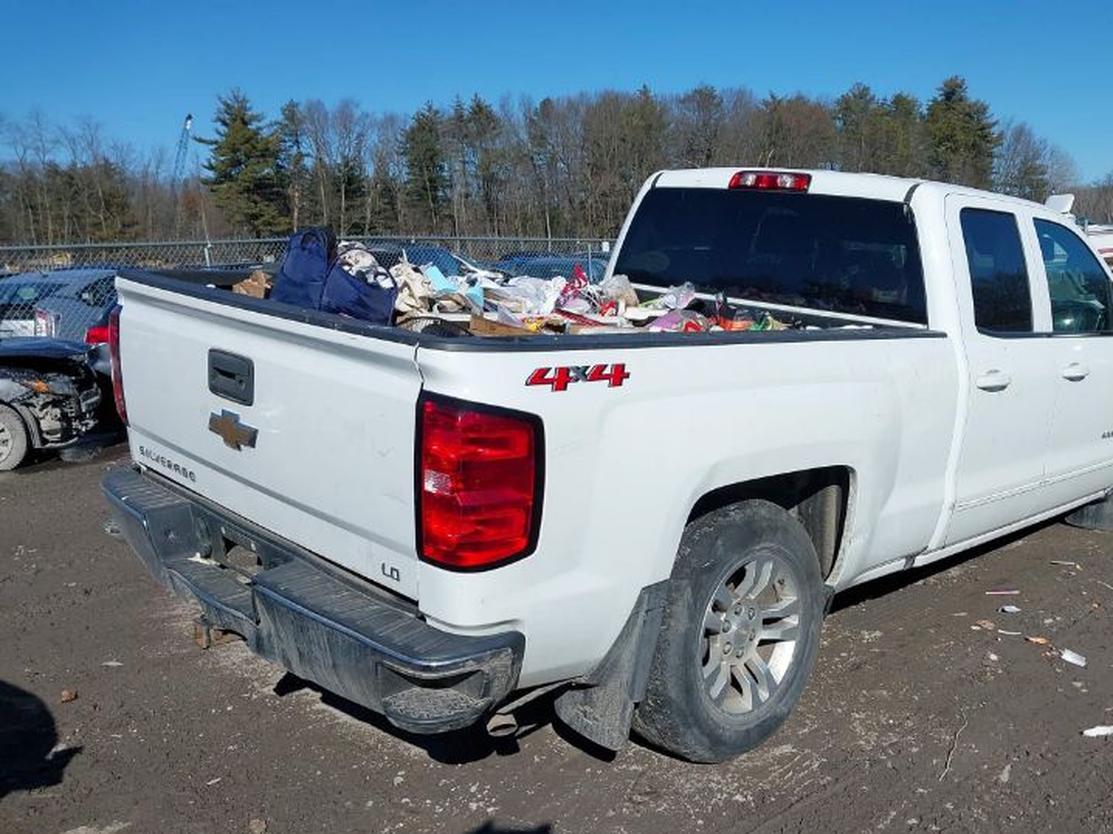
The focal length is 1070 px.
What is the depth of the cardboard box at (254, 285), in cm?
458.0
